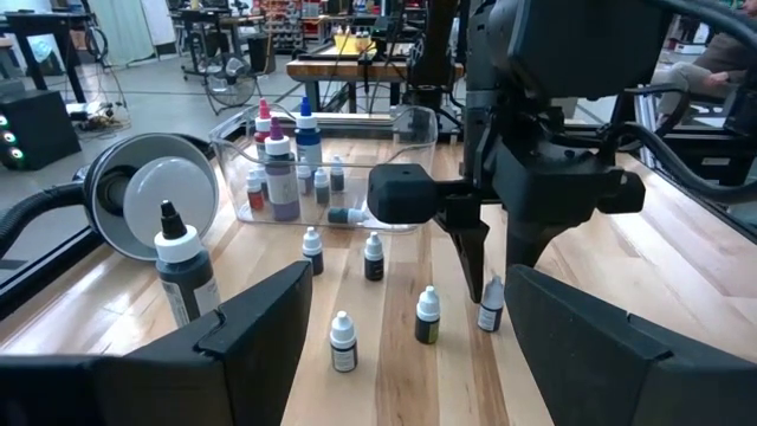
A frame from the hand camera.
With 7 centimetres more along my pointing direction, would I still be short of the white cap at pixel (x=427, y=309)?
[A] Yes
[B] No
[A]
What would it take, sideways and vertically, for the arm to point at the white cap at pixel (x=427, y=309)?
[A] right 2.4 centimetres and up 10.8 centimetres
[B] right 2.4 centimetres and down 10.8 centimetres
[C] left 2.4 centimetres and up 10.8 centimetres
[D] left 2.4 centimetres and down 10.8 centimetres
[B]
How far must the fingertips go to be at the bottle at pixel (x=185, y=266)?
[A] 128.2 centimetres
[B] 37.9 centimetres
[C] 20.6 centimetres
[D] 69.7 centimetres
[C]
